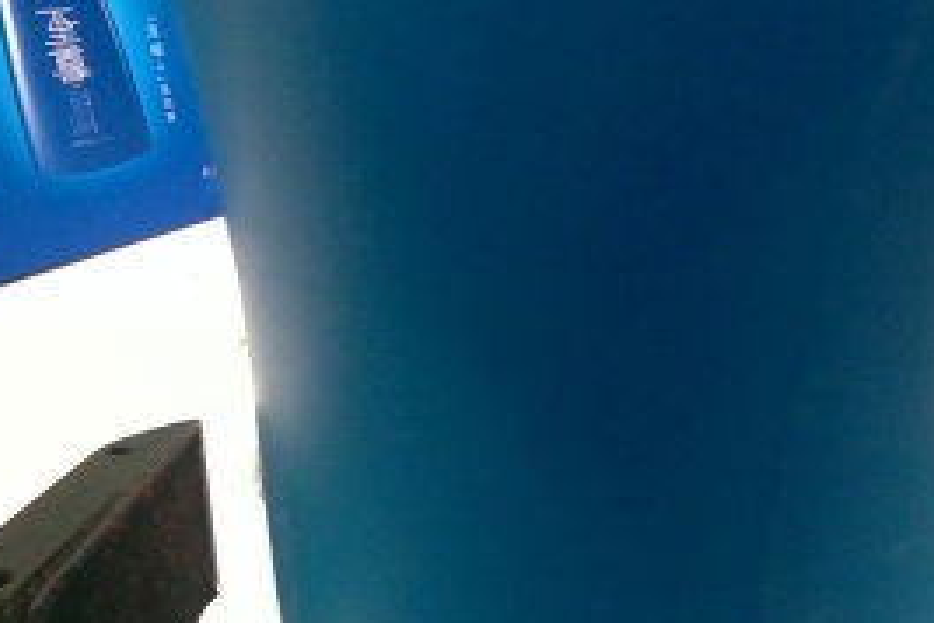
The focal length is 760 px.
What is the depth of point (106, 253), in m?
0.43
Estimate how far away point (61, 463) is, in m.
0.24
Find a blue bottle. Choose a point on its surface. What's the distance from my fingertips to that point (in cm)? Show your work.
Where the fingertips would meet: at (524, 456), depth ≈ 11.2 cm
Blue bottle: at (64, 54), depth ≈ 38.4 cm
Ahead = object depth - fingertip depth = 38.4 - 11.2 = 27.2 cm
Right of the fingertips ≈ -21.2 cm
Down from the fingertips ≈ -18.9 cm
Straight-line distance = sqrt(ahead^2 + right^2 + down^2) = sqrt(27.2^2 + (-21.2)^2 + (-18.9)^2) = 39.3 cm
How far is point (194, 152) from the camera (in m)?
0.46
